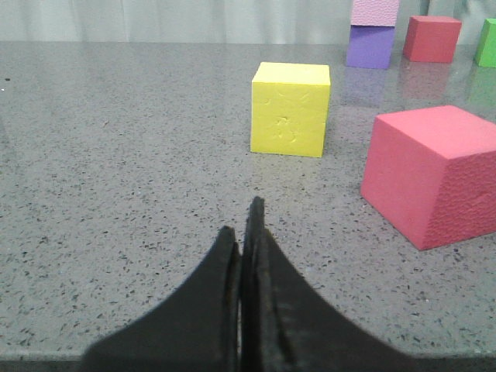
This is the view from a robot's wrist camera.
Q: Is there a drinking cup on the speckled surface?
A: No, there isn't one.
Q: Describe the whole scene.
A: Several brightly coloured blocks sit on a speckled grey surface, with a yellow one near the middle and a larger-looking reddish-pink one at the right. Farther back are a pink block on top of a purple one, a red block and part of a green block. The dark, blurry tips of a gripper reach in from the bottom of the view.
Q: Looking at the yellow cube at pixel (291, 107), how wide is it? Use a full sentence.
A: The physical width of the yellow cube at pixel (291, 107) comes out to 6 cm.
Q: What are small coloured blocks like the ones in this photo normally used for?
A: They are normally used for stacking, building or sorting.
